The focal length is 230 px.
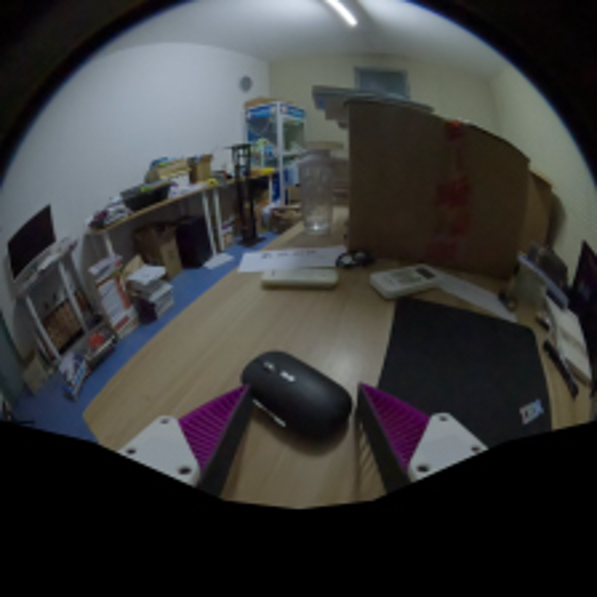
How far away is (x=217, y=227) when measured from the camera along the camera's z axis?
2.274 meters

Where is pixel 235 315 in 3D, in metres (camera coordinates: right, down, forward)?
(-0.085, 0.024, 0.305)

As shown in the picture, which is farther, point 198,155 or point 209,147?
point 209,147

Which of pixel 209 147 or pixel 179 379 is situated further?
pixel 209 147

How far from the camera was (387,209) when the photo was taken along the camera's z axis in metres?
0.381

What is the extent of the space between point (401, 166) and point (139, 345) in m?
1.593

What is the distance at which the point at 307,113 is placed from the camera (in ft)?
10.051

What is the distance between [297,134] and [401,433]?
3.822 meters

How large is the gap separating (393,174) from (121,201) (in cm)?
190.2

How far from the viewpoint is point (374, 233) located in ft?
1.363

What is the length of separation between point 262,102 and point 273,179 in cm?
136.7

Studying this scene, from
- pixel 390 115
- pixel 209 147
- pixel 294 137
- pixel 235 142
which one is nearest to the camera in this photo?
pixel 390 115

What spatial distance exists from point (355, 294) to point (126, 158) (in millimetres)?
2418

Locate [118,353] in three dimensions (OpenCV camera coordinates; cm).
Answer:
(-118.1, 36.2, 114.5)

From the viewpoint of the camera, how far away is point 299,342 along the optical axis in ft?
0.856

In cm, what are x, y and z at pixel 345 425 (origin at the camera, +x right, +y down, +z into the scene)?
(3.9, 10.8, 17.4)

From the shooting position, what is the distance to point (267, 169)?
2.685 m

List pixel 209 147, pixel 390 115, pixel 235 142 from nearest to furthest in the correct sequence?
pixel 390 115 < pixel 209 147 < pixel 235 142

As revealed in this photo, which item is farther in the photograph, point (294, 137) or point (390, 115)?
point (294, 137)

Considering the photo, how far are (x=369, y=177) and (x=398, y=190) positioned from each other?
0.188 ft

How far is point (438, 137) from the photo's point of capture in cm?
27.2

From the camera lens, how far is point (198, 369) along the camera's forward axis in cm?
22.8

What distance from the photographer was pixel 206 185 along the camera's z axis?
6.287ft
